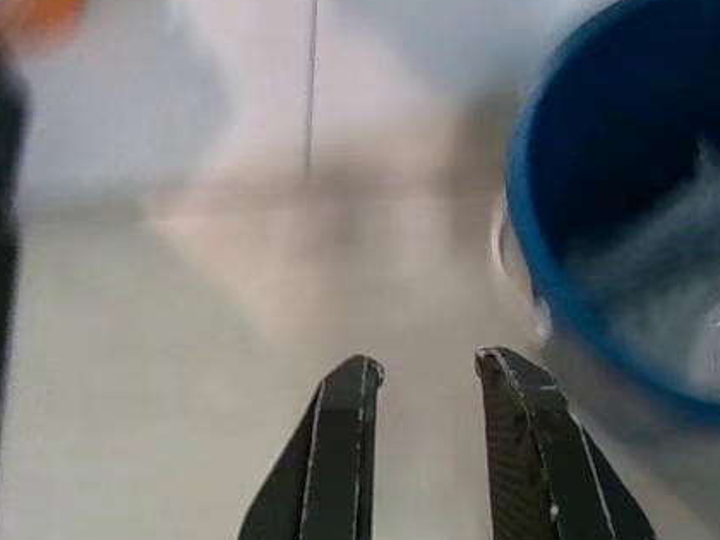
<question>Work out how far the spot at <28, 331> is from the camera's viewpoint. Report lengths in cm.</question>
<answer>76.4 cm</answer>
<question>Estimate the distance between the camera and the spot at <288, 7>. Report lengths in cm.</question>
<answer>85.7 cm</answer>
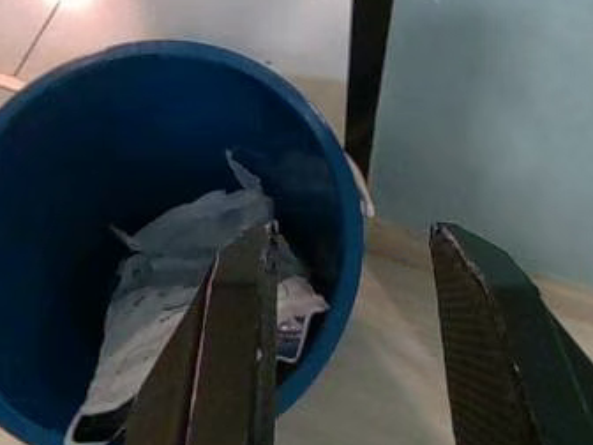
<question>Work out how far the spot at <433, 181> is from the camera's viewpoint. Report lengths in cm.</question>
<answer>58.4 cm</answer>
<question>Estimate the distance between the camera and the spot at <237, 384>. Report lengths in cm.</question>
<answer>7.7 cm</answer>
